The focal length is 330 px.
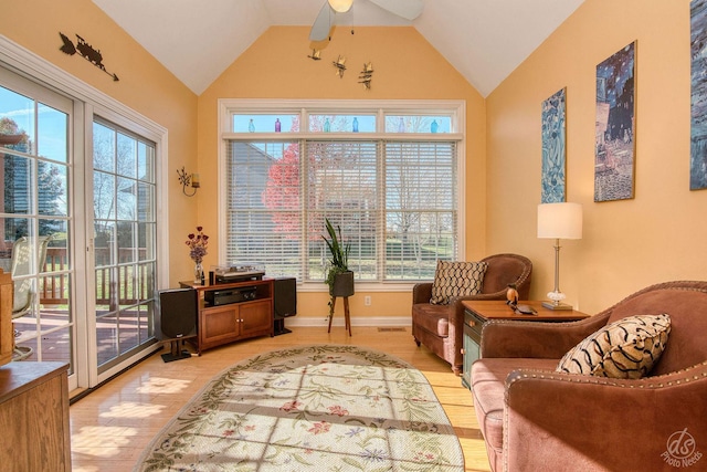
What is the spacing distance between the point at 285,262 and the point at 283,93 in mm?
2062

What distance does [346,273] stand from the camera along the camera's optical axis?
366 cm

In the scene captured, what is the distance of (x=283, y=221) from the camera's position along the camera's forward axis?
13.5ft

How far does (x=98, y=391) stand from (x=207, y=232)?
1.99 meters

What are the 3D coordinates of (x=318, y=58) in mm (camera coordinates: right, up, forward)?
(-416, 2128, 3945)

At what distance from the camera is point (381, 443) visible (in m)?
1.82

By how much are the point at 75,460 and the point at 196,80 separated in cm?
359

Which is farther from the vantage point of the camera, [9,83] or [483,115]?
[483,115]

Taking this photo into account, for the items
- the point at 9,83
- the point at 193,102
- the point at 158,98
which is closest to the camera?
the point at 9,83

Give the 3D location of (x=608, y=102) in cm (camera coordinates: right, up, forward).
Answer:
(162, 85, 210)

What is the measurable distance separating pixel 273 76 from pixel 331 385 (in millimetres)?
3495

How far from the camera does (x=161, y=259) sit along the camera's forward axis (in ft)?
11.1

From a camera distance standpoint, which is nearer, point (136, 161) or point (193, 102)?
point (136, 161)

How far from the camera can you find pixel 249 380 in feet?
8.48

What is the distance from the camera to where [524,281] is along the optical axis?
2824 mm

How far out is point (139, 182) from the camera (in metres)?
3.13

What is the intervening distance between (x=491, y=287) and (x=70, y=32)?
3.81m

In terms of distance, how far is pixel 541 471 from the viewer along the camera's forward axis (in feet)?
3.88

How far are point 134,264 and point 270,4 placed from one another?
10.1ft

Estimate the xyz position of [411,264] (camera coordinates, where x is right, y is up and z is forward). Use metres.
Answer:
(0.73, -0.36, 4.14)

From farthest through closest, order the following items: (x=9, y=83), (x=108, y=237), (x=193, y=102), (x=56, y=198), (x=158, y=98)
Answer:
(x=193, y=102), (x=158, y=98), (x=108, y=237), (x=56, y=198), (x=9, y=83)

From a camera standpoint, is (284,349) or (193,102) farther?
(193,102)

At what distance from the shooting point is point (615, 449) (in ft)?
3.71
